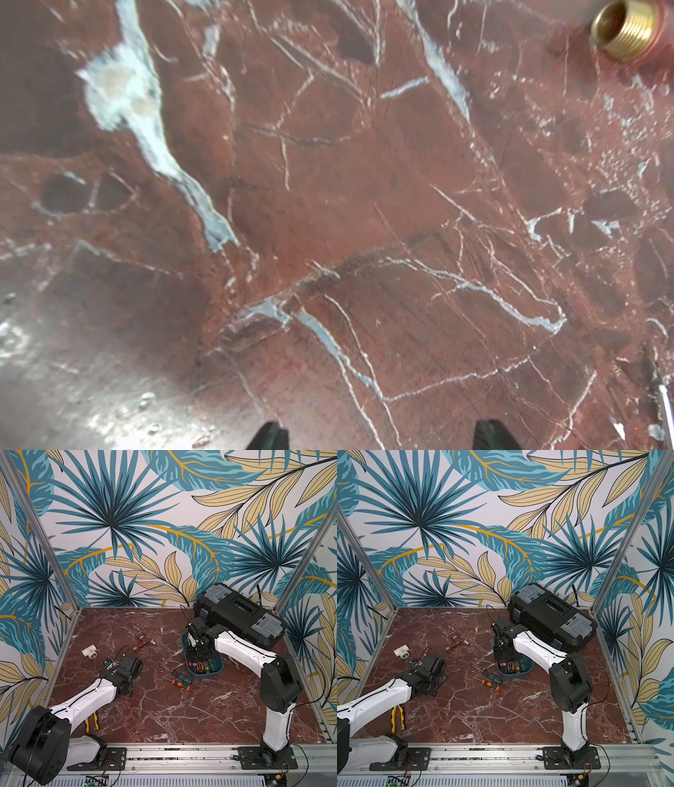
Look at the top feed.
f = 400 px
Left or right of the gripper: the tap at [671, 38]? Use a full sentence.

To bring the tool in line with the tap at [671, 38], nudge it right.

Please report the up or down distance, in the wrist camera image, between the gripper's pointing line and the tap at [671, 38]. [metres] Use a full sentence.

To line the gripper up with the tap at [671, 38] in its own frame, it must move 0.07 m up.

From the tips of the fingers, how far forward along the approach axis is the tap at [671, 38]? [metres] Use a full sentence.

Looking down the gripper's axis, the fingertips are behind the tap at [671, 38] by 0.12 m.

